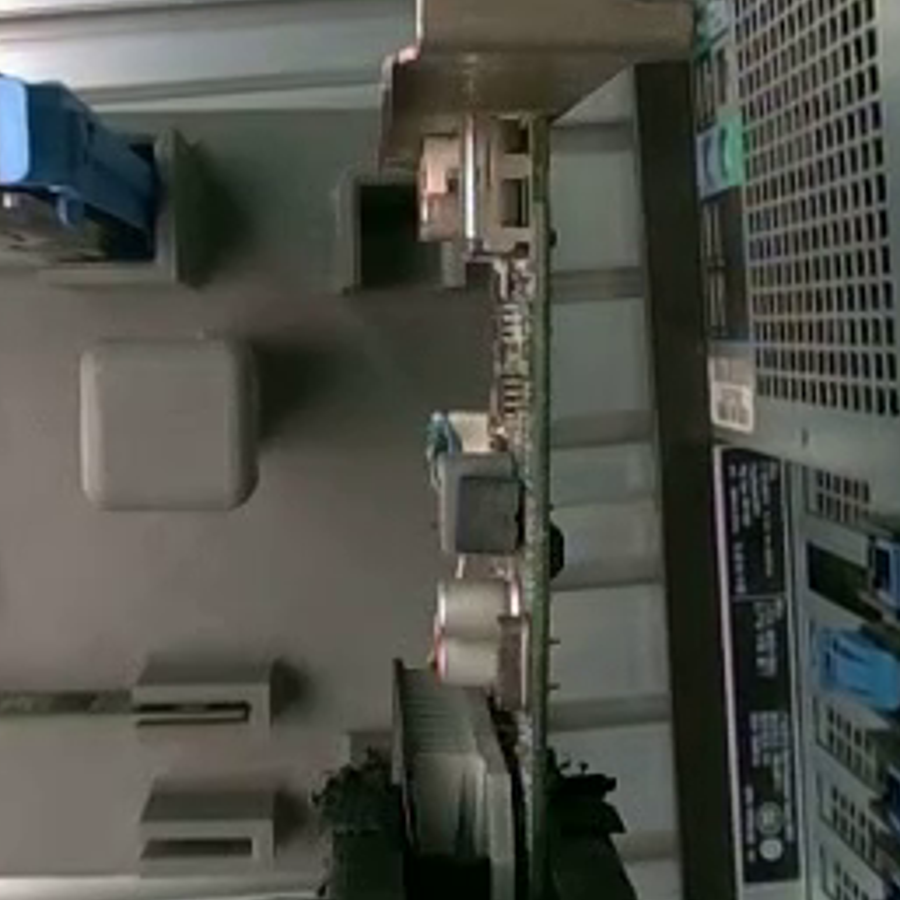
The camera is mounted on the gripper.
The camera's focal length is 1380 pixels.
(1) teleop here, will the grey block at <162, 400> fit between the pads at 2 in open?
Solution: Yes
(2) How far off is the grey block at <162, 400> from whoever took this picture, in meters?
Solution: 0.232
